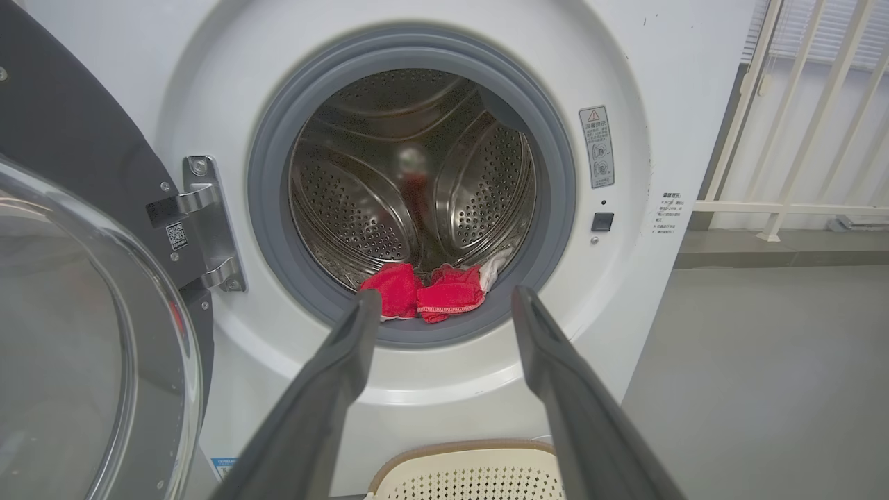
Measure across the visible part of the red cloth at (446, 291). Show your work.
Real span ≈ 9.0 cm
Edge pixels: (417, 302), (479, 279)
Span in the image = √((479 - 417)² + (302 - 279)²) = 66 px
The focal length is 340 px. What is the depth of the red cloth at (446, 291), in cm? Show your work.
Distance from the camera = focal length · real span / span in the image = 340 · 9.0 / 66 = 46.4 cm
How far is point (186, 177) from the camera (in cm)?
30.8
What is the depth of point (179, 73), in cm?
26.4
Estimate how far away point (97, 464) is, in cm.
22.1
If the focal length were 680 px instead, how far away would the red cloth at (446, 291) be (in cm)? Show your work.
Distance from the camera = focal length · real span / span in the image = 680 · 9.0 / 66 = 92.7 cm
